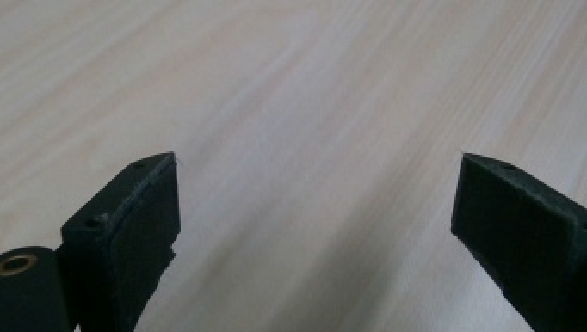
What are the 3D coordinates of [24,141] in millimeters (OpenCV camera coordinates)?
(-105, -9, 143)

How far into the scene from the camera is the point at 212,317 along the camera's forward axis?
0.400 feet

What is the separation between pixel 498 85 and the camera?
0.540 ft

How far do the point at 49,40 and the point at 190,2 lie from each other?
6.6 cm

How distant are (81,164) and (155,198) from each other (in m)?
0.077

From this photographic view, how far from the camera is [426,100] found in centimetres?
15.9

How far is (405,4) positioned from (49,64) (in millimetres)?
166

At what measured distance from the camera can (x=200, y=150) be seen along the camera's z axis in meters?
0.145

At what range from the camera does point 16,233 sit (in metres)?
0.129

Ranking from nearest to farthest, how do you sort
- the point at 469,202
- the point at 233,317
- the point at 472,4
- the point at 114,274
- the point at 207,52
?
the point at 114,274
the point at 469,202
the point at 233,317
the point at 207,52
the point at 472,4

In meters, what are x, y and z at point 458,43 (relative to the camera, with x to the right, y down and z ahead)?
(0.077, -0.057, 0.172)

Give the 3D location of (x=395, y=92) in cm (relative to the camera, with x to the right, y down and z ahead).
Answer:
(4.3, -3.2, 16.0)

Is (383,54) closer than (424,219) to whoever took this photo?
No

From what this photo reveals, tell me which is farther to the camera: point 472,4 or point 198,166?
point 472,4

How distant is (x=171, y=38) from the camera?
0.165 metres

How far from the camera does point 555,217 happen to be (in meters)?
0.070

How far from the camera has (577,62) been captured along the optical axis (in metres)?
0.172

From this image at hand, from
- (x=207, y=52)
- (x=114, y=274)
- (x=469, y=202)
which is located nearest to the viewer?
(x=114, y=274)

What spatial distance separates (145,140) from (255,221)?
0.055 m

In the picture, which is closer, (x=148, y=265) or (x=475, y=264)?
(x=148, y=265)

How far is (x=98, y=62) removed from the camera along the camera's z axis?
0.159m

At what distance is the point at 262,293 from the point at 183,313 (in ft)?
0.086

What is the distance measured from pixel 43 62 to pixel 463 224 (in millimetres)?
175
